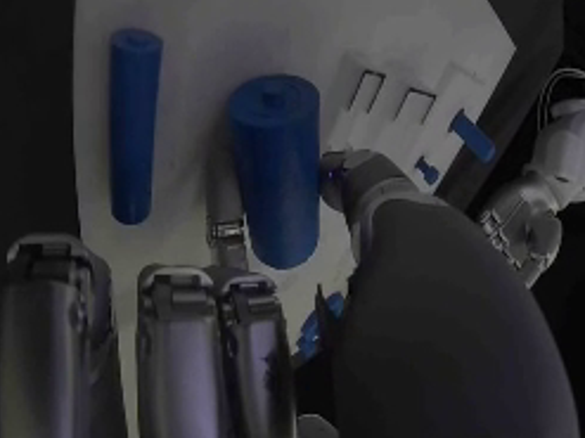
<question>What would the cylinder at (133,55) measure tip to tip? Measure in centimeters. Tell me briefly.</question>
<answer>Roughly 4.9 centimeters.</answer>
